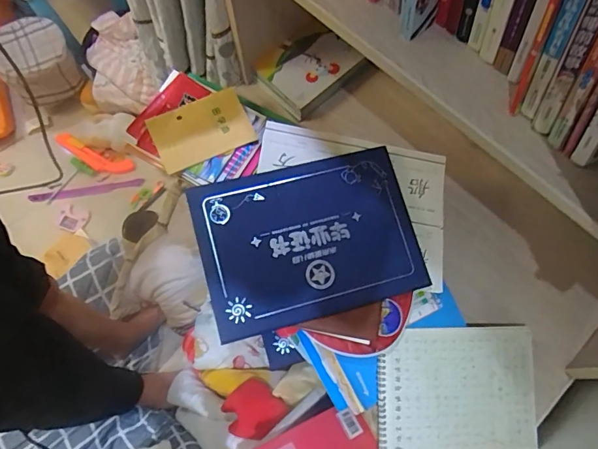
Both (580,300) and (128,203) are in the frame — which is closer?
(580,300)

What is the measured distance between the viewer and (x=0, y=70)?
1.661m

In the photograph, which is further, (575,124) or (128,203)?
(128,203)

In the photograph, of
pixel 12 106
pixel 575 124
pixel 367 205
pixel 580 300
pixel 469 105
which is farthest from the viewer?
pixel 12 106

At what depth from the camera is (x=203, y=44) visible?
90.8cm

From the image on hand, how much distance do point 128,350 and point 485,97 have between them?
3.744 feet

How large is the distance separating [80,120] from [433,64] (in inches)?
68.22

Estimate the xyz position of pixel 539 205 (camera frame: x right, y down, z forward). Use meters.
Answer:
(0.451, -0.036, 0.817)

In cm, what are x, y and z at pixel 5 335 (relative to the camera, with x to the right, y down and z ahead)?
(-36.5, 13.9, 54.2)

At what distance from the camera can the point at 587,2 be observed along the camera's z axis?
0.367 m

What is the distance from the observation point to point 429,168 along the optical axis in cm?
71.3

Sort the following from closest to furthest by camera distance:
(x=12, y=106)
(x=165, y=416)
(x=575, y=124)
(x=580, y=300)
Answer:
(x=575, y=124), (x=580, y=300), (x=165, y=416), (x=12, y=106)

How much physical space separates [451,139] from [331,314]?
1.567 feet

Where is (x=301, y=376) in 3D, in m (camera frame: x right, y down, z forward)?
(0.005, 0.277, 0.795)

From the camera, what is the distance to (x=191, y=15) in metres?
0.838

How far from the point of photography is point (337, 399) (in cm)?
66.3

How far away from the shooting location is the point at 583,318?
2.441 feet

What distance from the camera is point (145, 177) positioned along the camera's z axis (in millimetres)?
1845

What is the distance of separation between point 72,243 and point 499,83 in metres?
1.675

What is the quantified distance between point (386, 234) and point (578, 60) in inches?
13.20

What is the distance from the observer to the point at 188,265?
1152 mm

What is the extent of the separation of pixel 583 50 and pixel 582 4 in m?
0.041

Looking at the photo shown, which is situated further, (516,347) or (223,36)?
(223,36)
